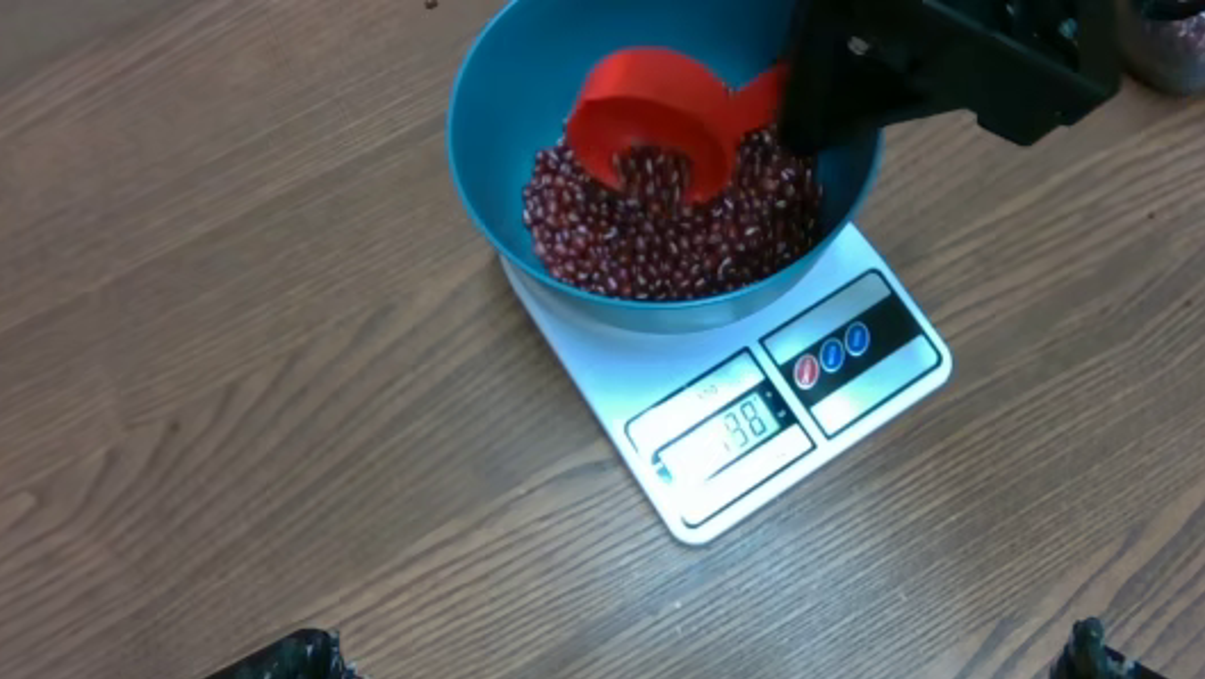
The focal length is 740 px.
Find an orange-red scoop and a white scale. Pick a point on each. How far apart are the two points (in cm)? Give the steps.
Orange-red scoop: pixel (654, 101), depth ~ 25.6 cm
White scale: pixel (736, 402), depth ~ 33.3 cm
Gap in the image plane ~ 10.8 cm
Depth gap = 33.3 - 25.6 = 7.7 cm
Distance = sqrt(gap in the image plane**2 + depth gap**2) = sqrt(10.8**2 + 7.7**2) = 13.3 cm
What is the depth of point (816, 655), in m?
0.317
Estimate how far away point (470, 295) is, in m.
0.373
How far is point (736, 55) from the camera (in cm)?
34.1
